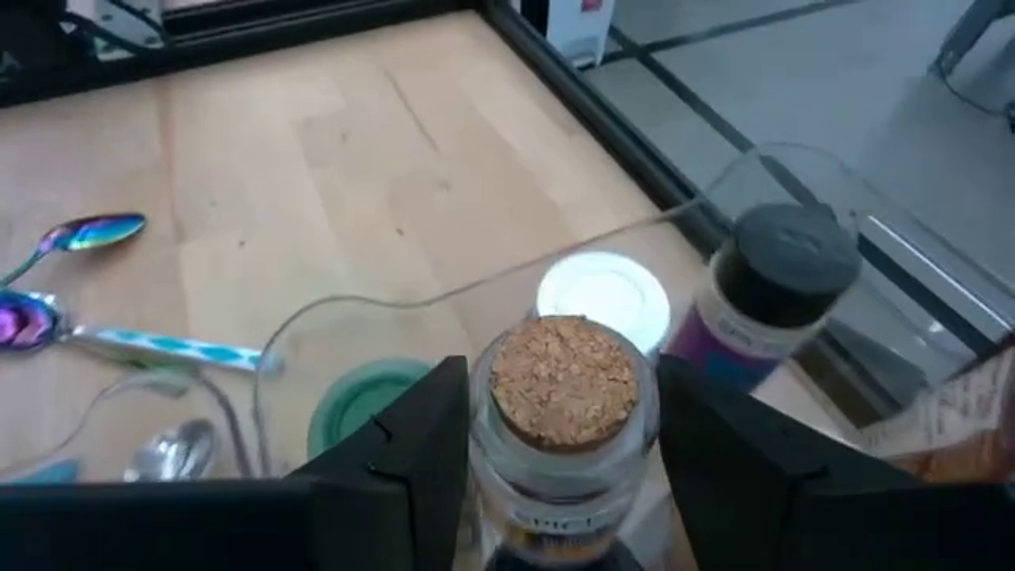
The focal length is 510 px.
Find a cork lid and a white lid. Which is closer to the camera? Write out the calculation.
Cork lid: pixel (566, 416), depth ≈ 9.5 cm
White lid: pixel (603, 294), depth ≈ 17.7 cm
Depths: 9.5 < 17.7
Closer to the camera: cork lid
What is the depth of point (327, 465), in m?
0.062
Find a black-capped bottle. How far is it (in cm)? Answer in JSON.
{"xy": [787, 260], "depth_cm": 17.9}
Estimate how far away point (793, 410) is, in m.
0.270
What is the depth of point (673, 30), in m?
2.191
